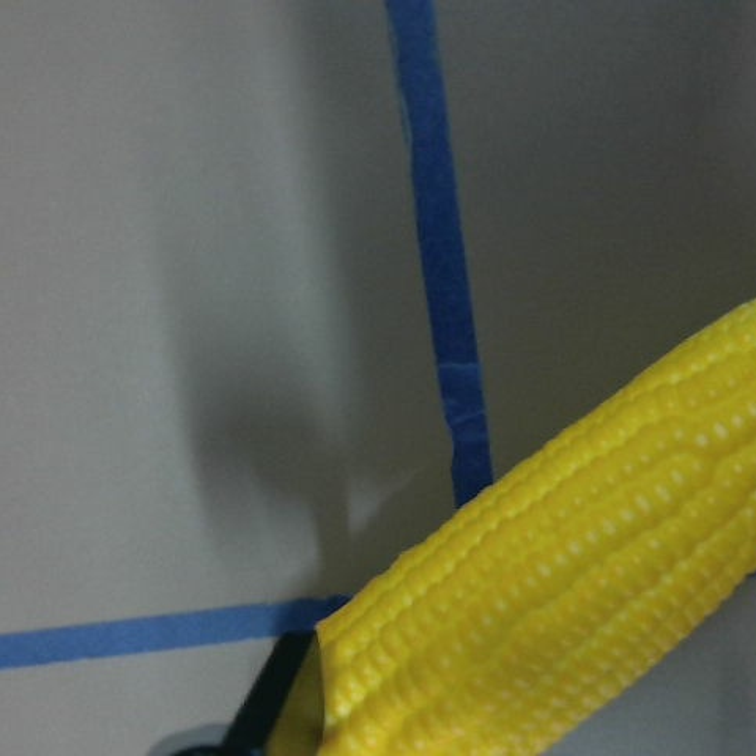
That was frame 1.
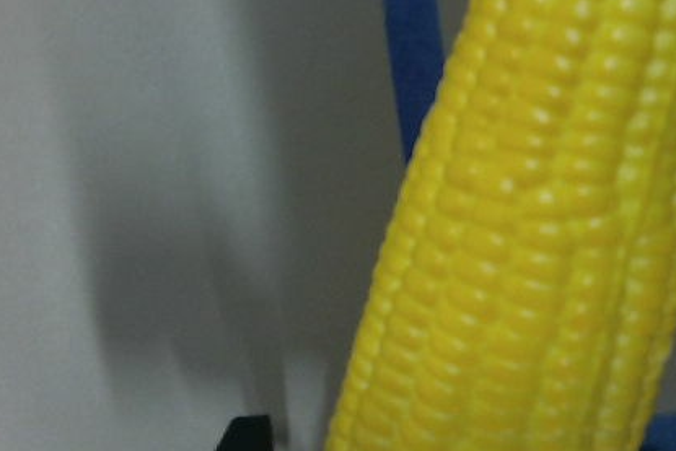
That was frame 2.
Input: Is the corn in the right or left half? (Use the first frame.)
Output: right
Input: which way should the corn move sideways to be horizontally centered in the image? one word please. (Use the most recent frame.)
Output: left
